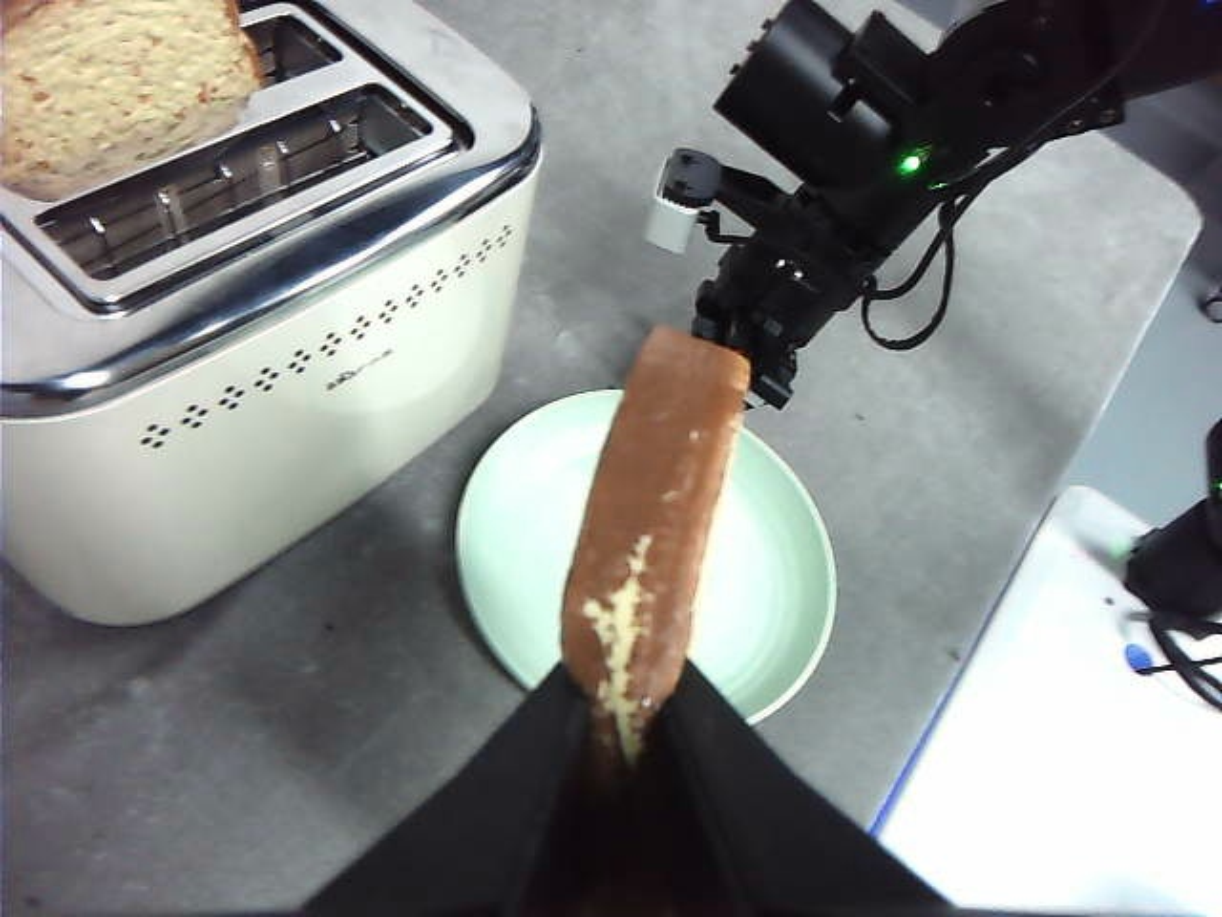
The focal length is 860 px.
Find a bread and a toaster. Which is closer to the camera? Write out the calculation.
Bread: pixel (634, 574), depth ≈ 9.7 cm
Toaster: pixel (249, 323), depth ≈ 28.1 cm
Comparison: 9.7 < 28.1
Answer: bread
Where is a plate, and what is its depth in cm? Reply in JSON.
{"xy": [766, 602], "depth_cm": 47.8}
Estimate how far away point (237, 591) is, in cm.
41.2
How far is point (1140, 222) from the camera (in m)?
0.799
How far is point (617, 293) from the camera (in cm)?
58.5
